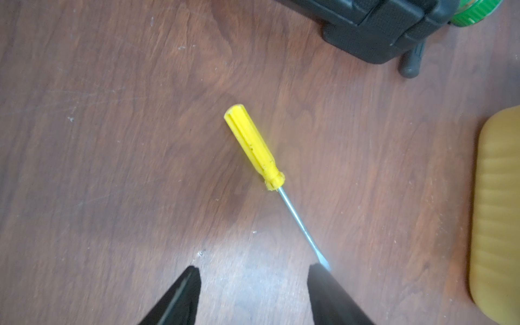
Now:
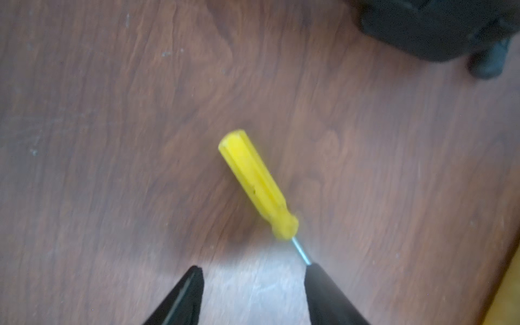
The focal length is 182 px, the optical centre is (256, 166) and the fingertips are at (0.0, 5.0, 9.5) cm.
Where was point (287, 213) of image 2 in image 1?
[276, 168]
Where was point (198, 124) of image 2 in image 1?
[206, 102]
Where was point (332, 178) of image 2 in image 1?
[308, 146]
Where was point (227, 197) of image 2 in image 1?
[229, 158]
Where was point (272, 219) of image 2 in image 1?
[264, 172]
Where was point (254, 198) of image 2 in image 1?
[251, 154]
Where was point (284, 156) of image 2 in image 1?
[272, 129]
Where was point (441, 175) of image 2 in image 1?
[386, 146]
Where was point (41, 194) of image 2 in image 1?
[74, 154]
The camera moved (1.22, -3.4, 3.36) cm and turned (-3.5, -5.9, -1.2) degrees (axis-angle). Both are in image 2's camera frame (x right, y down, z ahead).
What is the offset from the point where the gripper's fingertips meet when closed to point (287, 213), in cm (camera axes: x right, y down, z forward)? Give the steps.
Match in image 1: (276, 168)
Lens distortion: small
With the camera's turn undone = (276, 168) rotated by (3.5, 5.9, 1.2) degrees = (295, 157)
Parallax in y = 157 - 213 = -56 px
Pixels from centre = 157 - 166 = -9 px
Depth = (focal length * move down - pixels from centre * move ahead) / parallax = (182 * (-3.4) - (-9) * 3.36) / (-56) = (-618.8 - (-30.24)) / (-56) = -588.56 / (-56) = 10.5 cm
Right of the camera: about 1.8 cm
Down from the camera: about 2.5 cm
From the fingertips = (right, down, depth) - fingertips = (1.8, 2.5, 10.5) - (0.0, 5.0, 9.5) = (1.8, -2.5, 1.0) cm
Between the fingers? no
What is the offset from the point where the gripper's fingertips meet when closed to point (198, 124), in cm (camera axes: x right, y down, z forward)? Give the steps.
Match in image 1: (206, 102)
Lens distortion: small
With the camera's turn undone = (206, 102) rotated by (3.5, 5.9, 1.2) degrees = (226, 90)
Parallax in y = 90 - 124 = -34 px
Pixels from centre = 90 - 166 = -76 px
Depth = (focal length * move down - pixels from centre * move ahead) / parallax = (182 * (-3.4) - (-76) * 3.36) / (-34) = (-618.8 - (-255.36)) / (-34) = -363.44 / (-34) = 10.7 cm
Right of the camera: about -3.4 cm
Down from the camera: about -2.3 cm
From the fingertips = (right, down, depth) - fingertips = (-3.4, -2.3, 10.7) - (0.0, 5.0, 9.5) = (-3.4, -7.3, 1.2) cm
Between the fingers? no
